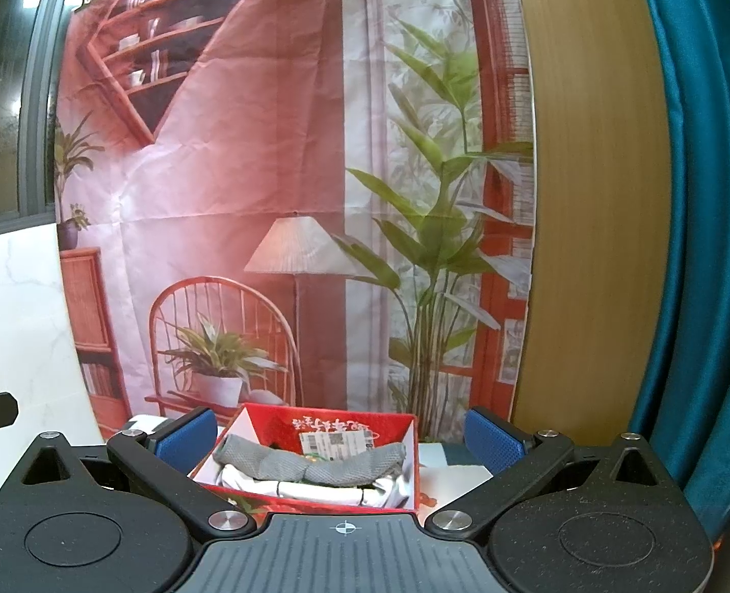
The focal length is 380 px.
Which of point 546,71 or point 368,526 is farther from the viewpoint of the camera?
point 546,71

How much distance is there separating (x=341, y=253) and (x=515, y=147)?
43.3cm

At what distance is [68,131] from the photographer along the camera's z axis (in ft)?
2.541

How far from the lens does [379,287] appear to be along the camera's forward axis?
0.809 meters

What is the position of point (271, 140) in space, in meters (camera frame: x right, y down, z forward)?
(-0.194, -0.337, 0.750)

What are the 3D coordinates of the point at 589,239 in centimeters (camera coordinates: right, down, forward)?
(46.4, -12.2, 68.2)

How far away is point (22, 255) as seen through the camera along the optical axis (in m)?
0.885

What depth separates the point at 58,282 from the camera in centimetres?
100.6

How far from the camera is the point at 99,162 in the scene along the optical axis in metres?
0.792

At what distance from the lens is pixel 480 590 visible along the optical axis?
3.9cm

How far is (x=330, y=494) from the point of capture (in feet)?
1.532

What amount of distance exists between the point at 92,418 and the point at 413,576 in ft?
4.709

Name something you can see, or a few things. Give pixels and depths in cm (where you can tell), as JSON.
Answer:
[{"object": "red cardboard box", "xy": [400, 425], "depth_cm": 62.7}, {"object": "rolled white cloth", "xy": [308, 491], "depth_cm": 47.4}, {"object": "blue curtain", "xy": [706, 269]}, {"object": "rolled grey cloth", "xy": [308, 465], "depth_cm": 51.3}]

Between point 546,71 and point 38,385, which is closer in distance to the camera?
point 546,71

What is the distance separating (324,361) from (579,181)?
0.690 m

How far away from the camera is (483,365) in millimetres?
821

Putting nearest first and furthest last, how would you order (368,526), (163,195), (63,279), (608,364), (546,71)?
(368,526) → (546,71) → (608,364) → (163,195) → (63,279)

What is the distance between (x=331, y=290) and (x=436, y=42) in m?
0.590
